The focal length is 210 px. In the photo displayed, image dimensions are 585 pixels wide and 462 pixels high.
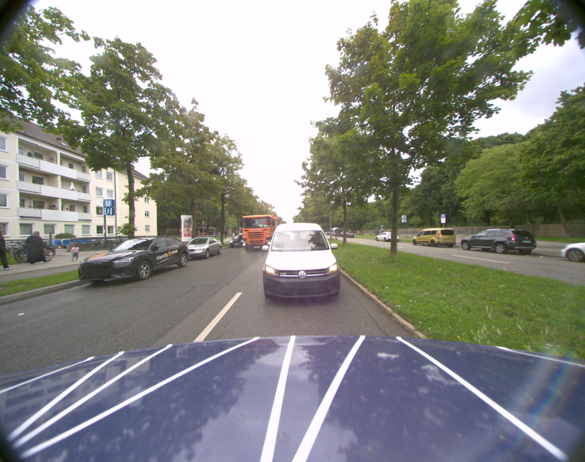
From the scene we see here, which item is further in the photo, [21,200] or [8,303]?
[21,200]

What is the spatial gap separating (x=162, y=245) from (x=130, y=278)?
2147 millimetres

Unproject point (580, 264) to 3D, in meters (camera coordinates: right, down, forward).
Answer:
(13.75, 1.51, 9.85)

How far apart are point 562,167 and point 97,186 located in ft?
167

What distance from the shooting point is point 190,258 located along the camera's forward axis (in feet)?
40.4

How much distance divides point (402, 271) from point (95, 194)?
4177 centimetres

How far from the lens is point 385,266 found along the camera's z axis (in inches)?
308

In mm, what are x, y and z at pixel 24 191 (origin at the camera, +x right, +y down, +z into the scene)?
(-30277, -4735, 23117)

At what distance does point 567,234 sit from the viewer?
21.8m

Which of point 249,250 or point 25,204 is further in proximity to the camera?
point 25,204

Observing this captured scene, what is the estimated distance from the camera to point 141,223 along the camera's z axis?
40.5 metres

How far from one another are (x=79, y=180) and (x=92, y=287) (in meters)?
32.6

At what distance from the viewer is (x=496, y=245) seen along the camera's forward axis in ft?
45.9

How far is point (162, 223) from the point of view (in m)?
50.0

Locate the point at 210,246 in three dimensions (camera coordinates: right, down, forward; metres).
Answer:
(-5.65, 0.91, 13.97)

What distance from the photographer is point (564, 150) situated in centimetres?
1353

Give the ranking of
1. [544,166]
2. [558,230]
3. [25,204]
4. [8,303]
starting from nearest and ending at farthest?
1. [8,303]
2. [544,166]
3. [25,204]
4. [558,230]

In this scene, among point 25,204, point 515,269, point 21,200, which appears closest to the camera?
point 515,269

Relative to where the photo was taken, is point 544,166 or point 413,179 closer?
point 413,179

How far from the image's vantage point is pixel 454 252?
1459 centimetres

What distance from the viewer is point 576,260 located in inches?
393

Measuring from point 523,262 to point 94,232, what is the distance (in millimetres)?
45965

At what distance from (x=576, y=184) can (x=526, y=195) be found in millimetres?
9270
